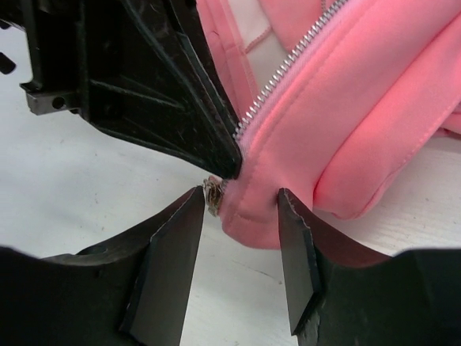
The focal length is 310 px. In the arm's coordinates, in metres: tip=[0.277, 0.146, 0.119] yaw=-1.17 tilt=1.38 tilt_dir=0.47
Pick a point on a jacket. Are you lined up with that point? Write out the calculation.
Jacket: at (372, 85)
Spot straight below the gripper: (240, 195)
Error right in the image ≈ 0.068 m
Error up in the image ≈ 0.044 m
Image right, in the arm's axes = (cos(yaw), sin(yaw)) = (cos(-1.17), sin(-1.17)) = (0.390, -0.921)
Image up, in the arm's axes = (-sin(yaw), cos(yaw)) = (0.921, 0.390)
Move = error right · image right + error up · image up = 0.068 · (0.390, -0.921) + 0.044 · (0.921, 0.390) = (0.067, -0.045) m
Target = tip + move = (0.277, 0.146) + (0.067, -0.045) = (0.344, 0.101) m
Distance to move = √(0.067² + (-0.045)²) = 0.081 m
Lined up (within 0.02 m)? 0.081 ≥ 0.02, so no
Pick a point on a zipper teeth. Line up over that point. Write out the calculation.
Zipper teeth: at (299, 53)
Spot straight below the gripper: (240, 195)
Error right in the image ≈ 0.039 m
Error up in the image ≈ 0.048 m
Image right, in the arm's axes = (cos(yaw), sin(yaw)) = (cos(-1.17), sin(-1.17)) = (0.390, -0.921)
Image up, in the arm's axes = (-sin(yaw), cos(yaw)) = (0.921, 0.390)
Move = error right · image right + error up · image up = 0.039 · (0.390, -0.921) + 0.048 · (0.921, 0.390) = (0.059, -0.017) m
Target = tip + move = (0.277, 0.146) + (0.059, -0.017) = (0.336, 0.129) m
Distance to move = √(0.059² + (-0.017)²) = 0.061 m
Lined up to begin with (within 0.02 m)? 0.061 ≥ 0.02, so no
